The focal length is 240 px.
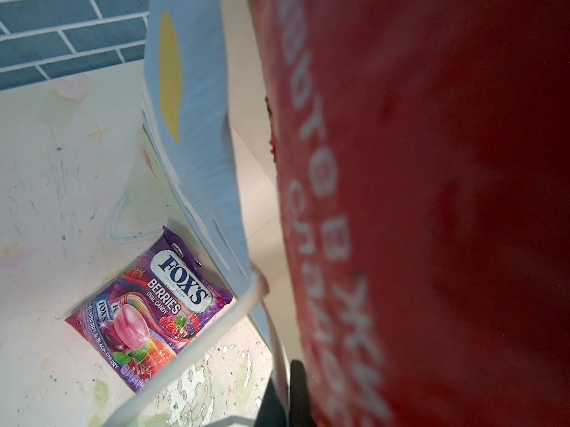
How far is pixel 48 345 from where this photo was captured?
0.959ft

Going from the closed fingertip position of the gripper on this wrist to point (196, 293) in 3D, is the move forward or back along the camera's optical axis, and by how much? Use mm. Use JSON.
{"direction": "forward", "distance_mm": 214}

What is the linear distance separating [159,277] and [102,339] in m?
0.088

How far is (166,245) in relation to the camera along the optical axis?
33.3cm

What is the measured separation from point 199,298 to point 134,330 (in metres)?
0.079

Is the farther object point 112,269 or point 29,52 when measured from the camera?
point 29,52

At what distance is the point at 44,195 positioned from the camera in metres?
0.348

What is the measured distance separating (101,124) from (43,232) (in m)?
0.172

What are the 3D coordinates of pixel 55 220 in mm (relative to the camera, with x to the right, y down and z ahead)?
(-322, 9, 339)

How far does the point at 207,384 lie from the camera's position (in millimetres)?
299

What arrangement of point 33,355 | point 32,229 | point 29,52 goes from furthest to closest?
point 29,52
point 32,229
point 33,355

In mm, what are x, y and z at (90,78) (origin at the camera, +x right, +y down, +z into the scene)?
(-321, -208, 414)

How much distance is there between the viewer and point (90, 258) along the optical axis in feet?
1.082

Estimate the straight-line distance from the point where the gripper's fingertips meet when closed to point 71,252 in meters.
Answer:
0.379

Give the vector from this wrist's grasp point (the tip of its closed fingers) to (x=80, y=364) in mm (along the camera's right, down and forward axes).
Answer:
(-257, 120, 198)

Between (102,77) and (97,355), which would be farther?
(102,77)

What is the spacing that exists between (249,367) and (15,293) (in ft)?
1.034

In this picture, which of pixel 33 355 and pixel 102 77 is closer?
pixel 33 355

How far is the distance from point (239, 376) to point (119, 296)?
0.181 metres

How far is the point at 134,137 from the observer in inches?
15.51

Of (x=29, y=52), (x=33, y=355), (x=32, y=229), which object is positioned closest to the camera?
(x=33, y=355)

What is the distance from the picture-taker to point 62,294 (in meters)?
0.312

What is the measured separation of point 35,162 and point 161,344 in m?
0.319

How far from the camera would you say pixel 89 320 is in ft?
0.934

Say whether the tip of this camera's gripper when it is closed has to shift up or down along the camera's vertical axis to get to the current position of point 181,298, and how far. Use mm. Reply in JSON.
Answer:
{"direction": "down", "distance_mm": 46}

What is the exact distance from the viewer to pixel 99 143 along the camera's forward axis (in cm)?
38.3

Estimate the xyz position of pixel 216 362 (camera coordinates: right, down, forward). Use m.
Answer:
(-0.090, 0.186, 0.308)
